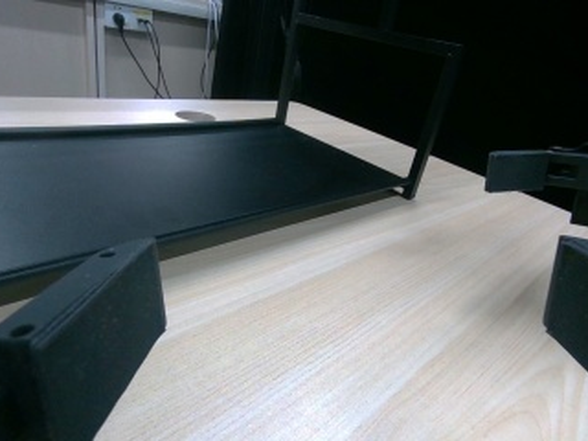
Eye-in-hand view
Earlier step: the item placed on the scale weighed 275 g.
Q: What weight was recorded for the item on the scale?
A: The recorded weight was 275 g.
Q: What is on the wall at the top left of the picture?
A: A power socket with plugged-in cables
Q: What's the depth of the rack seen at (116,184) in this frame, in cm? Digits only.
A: 28.5
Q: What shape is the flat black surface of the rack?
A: Rectangular
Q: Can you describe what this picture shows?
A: A black metal rack stands on a light wood-grain table, with dark gripper parts at the edges of the view and a wall socket with cables in the background.
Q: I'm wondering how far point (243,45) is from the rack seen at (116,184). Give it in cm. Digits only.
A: 128.2
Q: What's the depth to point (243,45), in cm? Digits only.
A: 142.0
